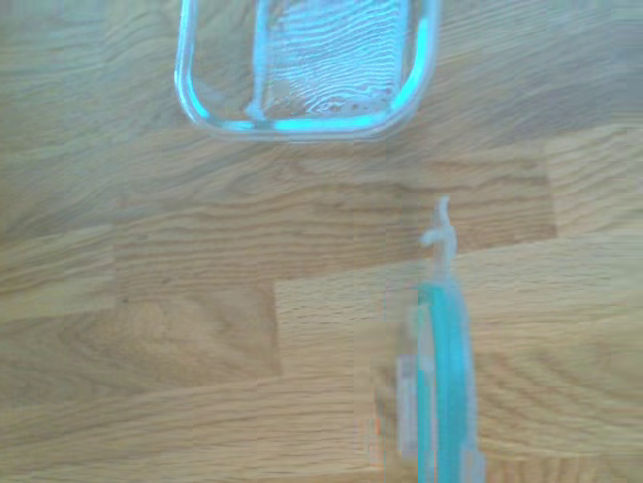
> Locate the food container with one point. Answer in JSON.
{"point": [306, 65]}
